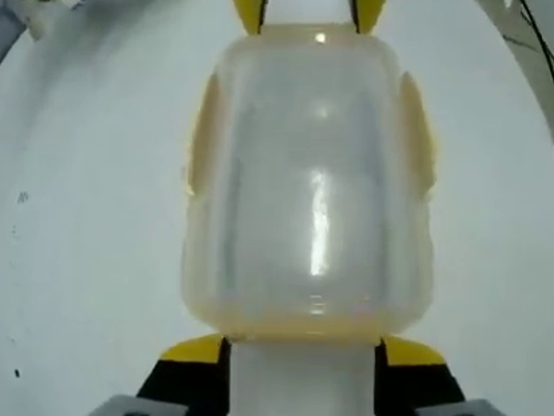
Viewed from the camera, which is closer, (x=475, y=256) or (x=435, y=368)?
(x=435, y=368)

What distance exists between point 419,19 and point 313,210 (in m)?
0.278

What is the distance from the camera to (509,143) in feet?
0.624

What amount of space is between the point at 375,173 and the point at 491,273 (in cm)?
12.0

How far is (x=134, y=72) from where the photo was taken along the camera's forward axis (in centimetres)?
26.8

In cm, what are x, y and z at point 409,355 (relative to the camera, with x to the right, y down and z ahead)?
(4.5, 5.2, 8.2)

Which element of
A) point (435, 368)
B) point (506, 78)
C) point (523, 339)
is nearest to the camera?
point (435, 368)

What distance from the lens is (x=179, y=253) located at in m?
0.194

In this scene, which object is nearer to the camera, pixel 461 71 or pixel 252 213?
pixel 252 213

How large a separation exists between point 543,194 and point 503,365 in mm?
157

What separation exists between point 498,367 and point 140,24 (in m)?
0.553

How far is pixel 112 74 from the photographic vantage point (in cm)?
27.5

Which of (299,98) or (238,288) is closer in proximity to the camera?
(238,288)

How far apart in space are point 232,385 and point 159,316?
0.233ft

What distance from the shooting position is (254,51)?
251mm

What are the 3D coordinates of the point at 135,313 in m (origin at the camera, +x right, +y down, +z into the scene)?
(-0.108, 0.079, 0.184)

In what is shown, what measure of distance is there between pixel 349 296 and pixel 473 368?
113 millimetres

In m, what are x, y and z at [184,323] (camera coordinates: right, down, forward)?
(-0.065, 0.079, 0.178)

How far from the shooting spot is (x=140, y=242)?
0.201m

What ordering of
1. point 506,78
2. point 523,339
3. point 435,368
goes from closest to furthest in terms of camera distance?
point 435,368 → point 523,339 → point 506,78

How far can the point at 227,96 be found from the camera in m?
0.235

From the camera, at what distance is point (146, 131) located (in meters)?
0.234

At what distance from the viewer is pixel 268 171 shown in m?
0.206
